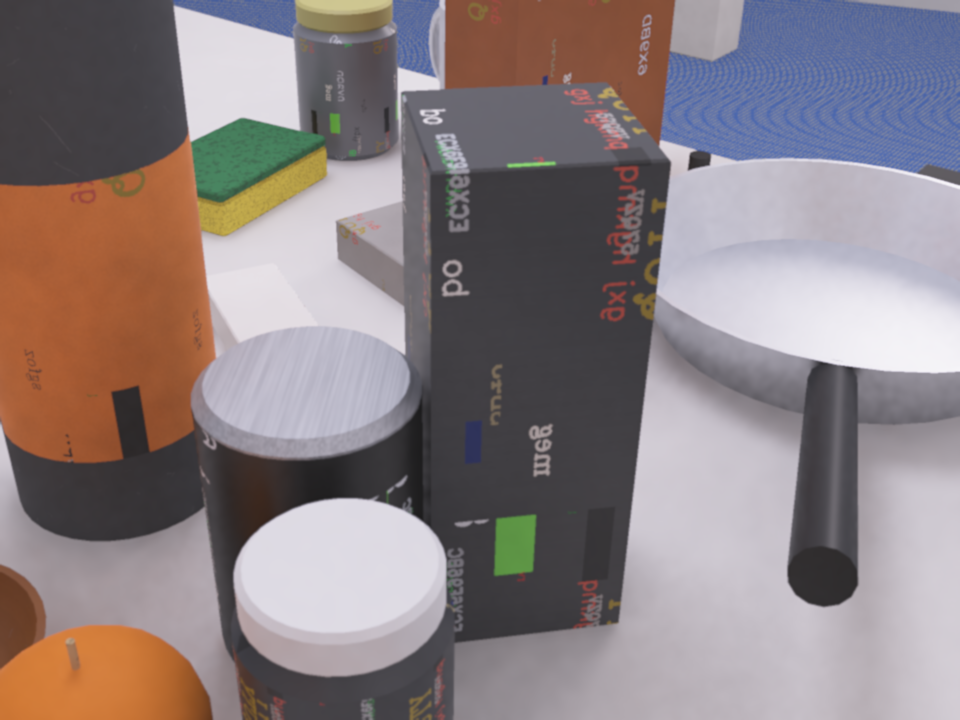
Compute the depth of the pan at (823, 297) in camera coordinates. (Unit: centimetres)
around 64.6 centimetres
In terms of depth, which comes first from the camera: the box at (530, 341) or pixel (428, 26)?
the box at (530, 341)
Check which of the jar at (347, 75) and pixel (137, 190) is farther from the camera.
the jar at (347, 75)
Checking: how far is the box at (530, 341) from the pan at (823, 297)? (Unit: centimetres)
around 33.5 centimetres
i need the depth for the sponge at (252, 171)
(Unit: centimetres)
around 71.6 centimetres
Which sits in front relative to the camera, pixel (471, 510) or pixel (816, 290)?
pixel (471, 510)
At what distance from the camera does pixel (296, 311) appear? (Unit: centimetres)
around 58.8 centimetres
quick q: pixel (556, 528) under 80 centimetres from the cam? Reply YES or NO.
YES
